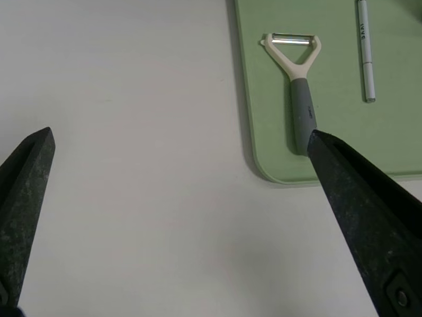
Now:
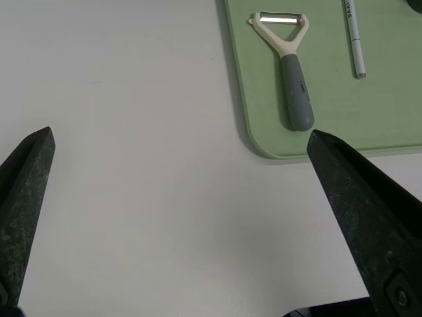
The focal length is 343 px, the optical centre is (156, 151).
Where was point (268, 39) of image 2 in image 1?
[279, 61]
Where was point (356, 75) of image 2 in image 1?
[365, 99]
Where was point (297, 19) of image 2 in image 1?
[310, 40]
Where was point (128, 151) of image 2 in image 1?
[135, 171]
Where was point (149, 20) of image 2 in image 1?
[161, 39]
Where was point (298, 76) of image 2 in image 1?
[307, 101]
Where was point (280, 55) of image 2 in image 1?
[290, 78]
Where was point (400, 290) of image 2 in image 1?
on the gripper
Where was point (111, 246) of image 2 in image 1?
[115, 265]
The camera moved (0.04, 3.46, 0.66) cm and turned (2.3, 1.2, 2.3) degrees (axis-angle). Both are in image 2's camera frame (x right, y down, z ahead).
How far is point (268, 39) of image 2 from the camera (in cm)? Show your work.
In image 1: (279, 61)
Lens distortion: small
Corrected for the turn = (279, 61) rotated by (-2.3, -1.2, -2.3) degrees = (266, 72)
Disparity in y = 72 - 39 = 33 px
Pixels from centre = 72 - 151 = -79 px
Depth = (focal length · move down - pixels from centre · move ahead) / disparity = (343 · 3.46 - (-79) · 0.66) / 33 = (1186.78 - (-52.14)) / 33 = 1238.92 / 33 = 37.5 cm
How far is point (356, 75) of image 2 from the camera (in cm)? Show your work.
In image 1: (365, 99)
Lens distortion: small
Corrected for the turn = (365, 99) rotated by (-2.3, -1.2, -2.3) degrees = (352, 106)
Disparity in y = 106 - 75 = 31 px
Pixels from centre = 106 - 151 = -45 px
Depth = (focal length · move down - pixels from centre · move ahead) / disparity = (343 · 3.46 - (-45) · 0.66) / 31 = (1186.78 - (-29.7)) / 31 = 1216.48 / 31 = 39.2 cm
